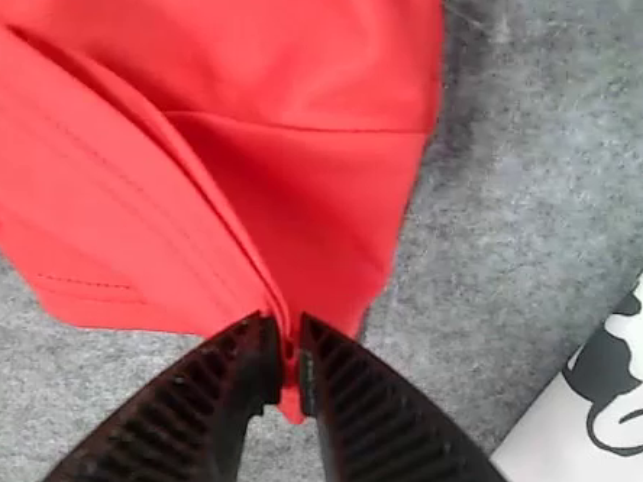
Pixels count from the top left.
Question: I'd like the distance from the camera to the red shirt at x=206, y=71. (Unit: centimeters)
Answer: ~17.1 cm

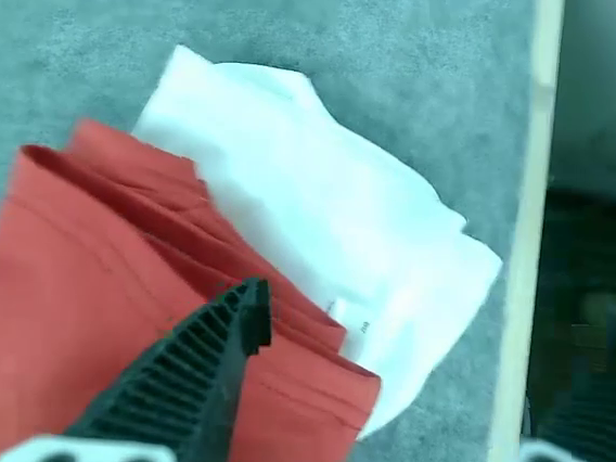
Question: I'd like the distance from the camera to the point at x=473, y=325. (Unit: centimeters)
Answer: ~18.9 cm

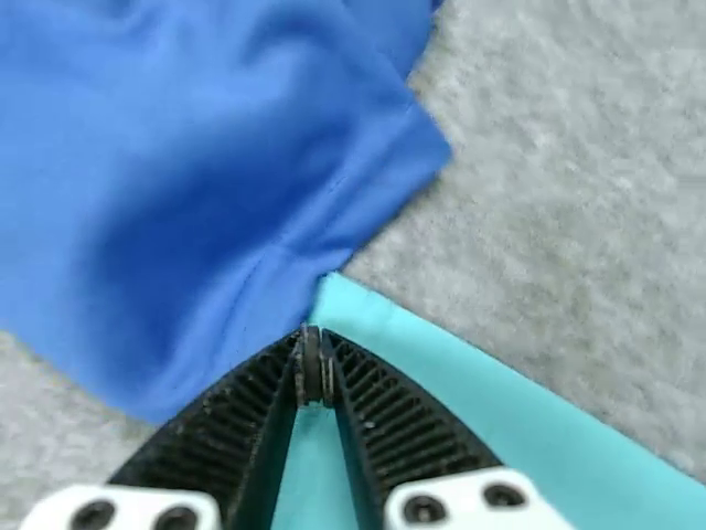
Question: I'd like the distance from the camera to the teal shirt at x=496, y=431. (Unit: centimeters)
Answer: ~13.9 cm

